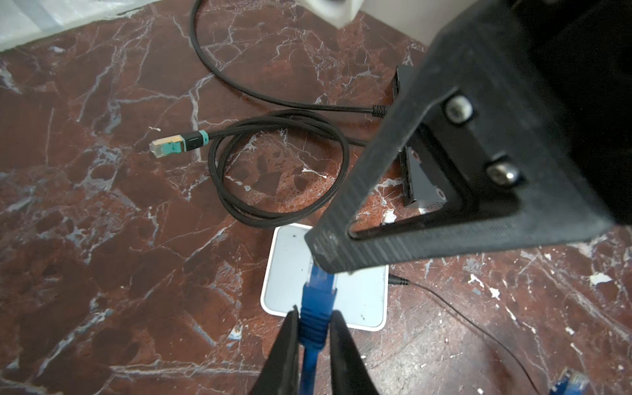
* **the plug @ 398,280 side-to-side offset:** right 7.8cm
* **fingertip offset to the blue connector @ 316,308:** right 0.1cm, up 1.1cm and back 0.1cm
